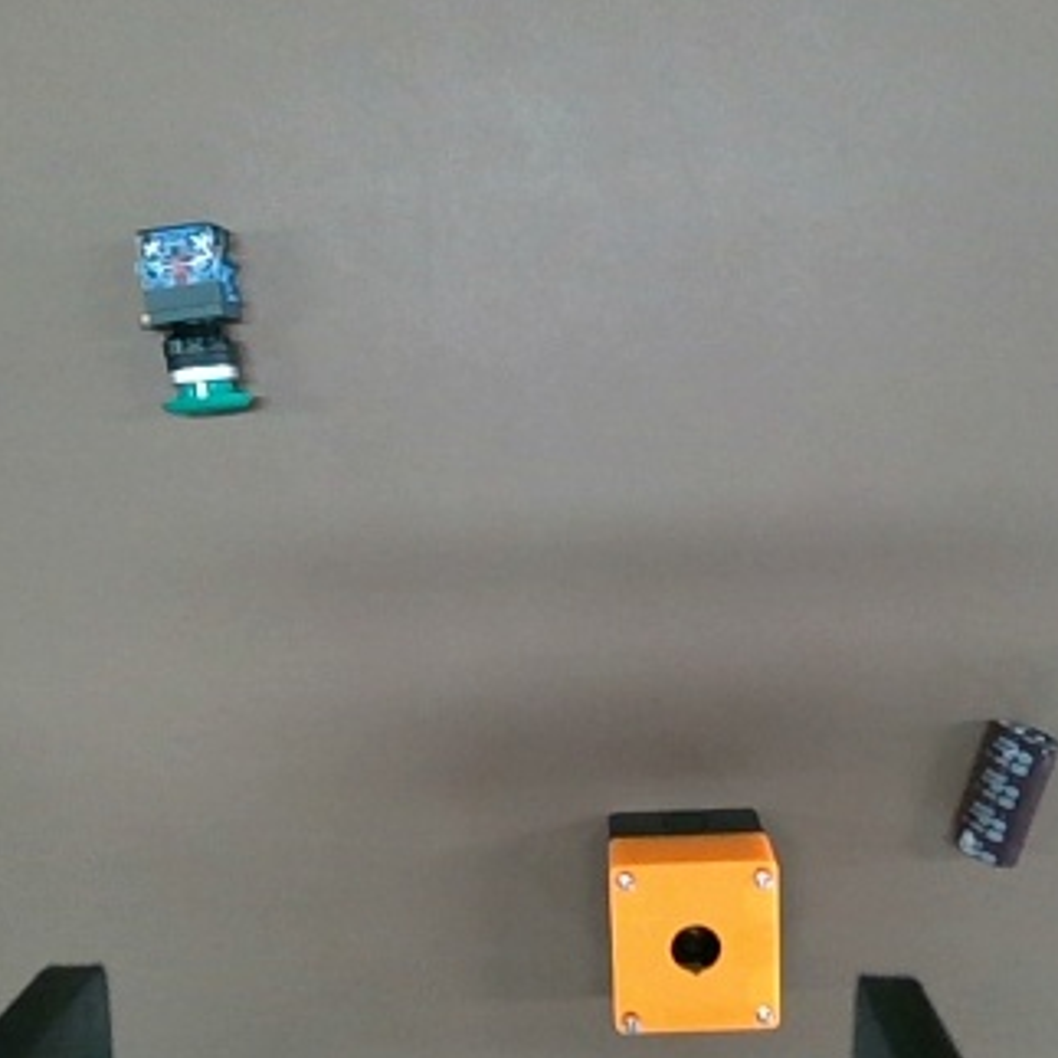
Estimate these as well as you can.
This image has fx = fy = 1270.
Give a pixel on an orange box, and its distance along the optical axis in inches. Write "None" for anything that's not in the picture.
692,922, 21.5 in
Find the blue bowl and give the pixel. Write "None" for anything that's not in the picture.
None
